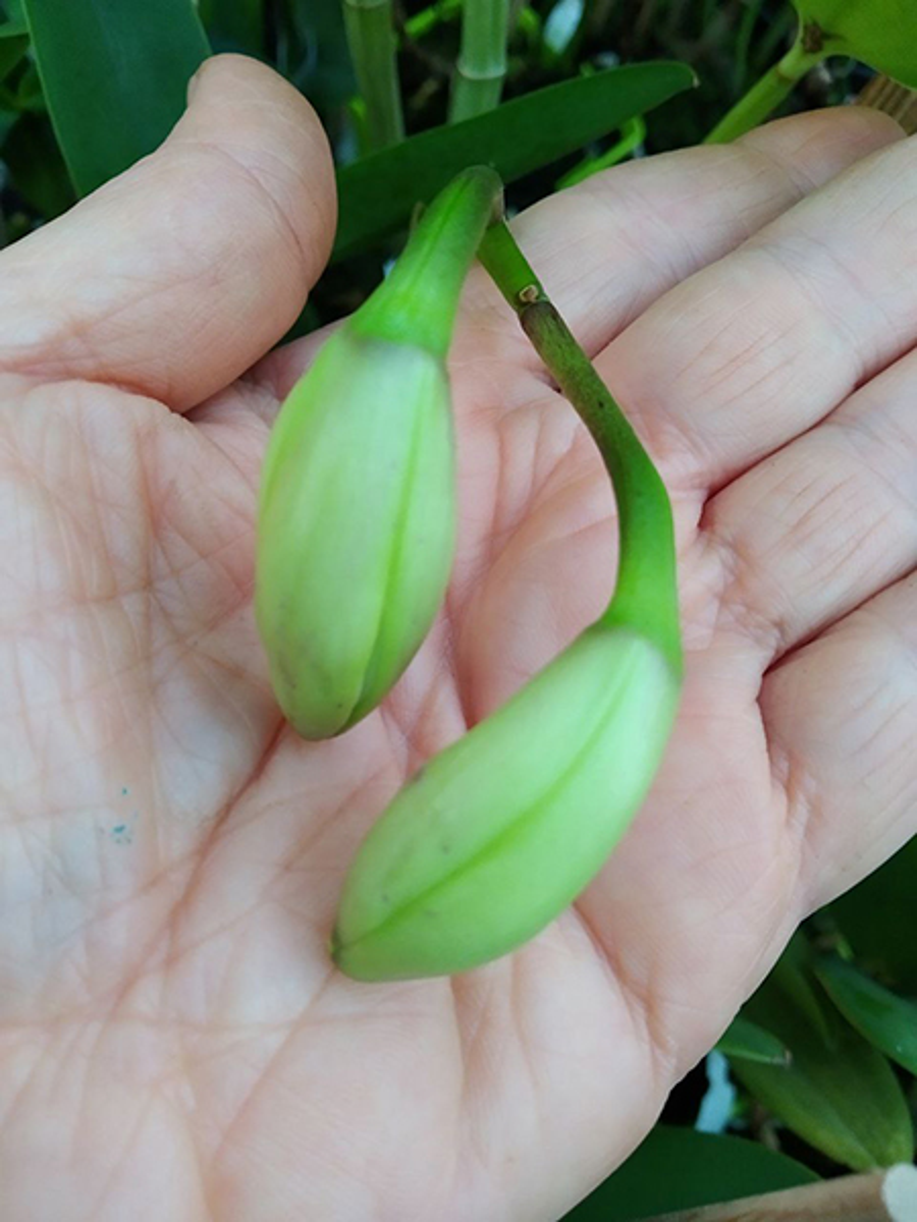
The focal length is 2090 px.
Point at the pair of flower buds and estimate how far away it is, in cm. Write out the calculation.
Pixel: (384, 609)
Edge pixels: (426, 212), (506, 952)
Span in the image = √((506 − 426)² + (952 − 212)²) = 744 px
Actual span ≈ 8.4 cm
Distance from the camera = focal length × actual span / span in the image = 2090 × 8.4 / 744 = 23.6 cm
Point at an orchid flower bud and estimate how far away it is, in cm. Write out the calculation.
Pixel: (541, 742)
Edge pixels: (455, 968), (620, 412)
Span in the image = √((620 − 455)² + (968 − 412)²) = 580 px
Actual span ≈ 6.5 cm
Distance from the camera = focal length × actual span / span in the image = 2090 × 6.5 / 580 = 23.4 cm
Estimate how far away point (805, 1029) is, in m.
0.35
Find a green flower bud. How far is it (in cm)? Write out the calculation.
Pixel: (365, 483)
Edge pixels: (304, 736), (463, 174)
Span in the image = √((463 − 304)² + (736 − 174)²) = 584 px
Actual span ≈ 6.6 cm
Distance from the camera = focal length × actual span / span in the image = 2090 × 6.6 / 584 = 23.6 cm
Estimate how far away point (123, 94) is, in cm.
31.9
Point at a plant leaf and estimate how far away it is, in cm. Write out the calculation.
Pixel: (494, 145)
Edge pixels: (339, 218), (685, 68)
Span in the image = √((685 − 339)² + (218 − 68)²) = 377 px
Actual span ≈ 5.9 cm
Distance from the camera = focal length × actual span / span in the image = 2090 × 5.9 / 377 = 32.7 cm
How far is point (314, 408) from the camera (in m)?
0.24
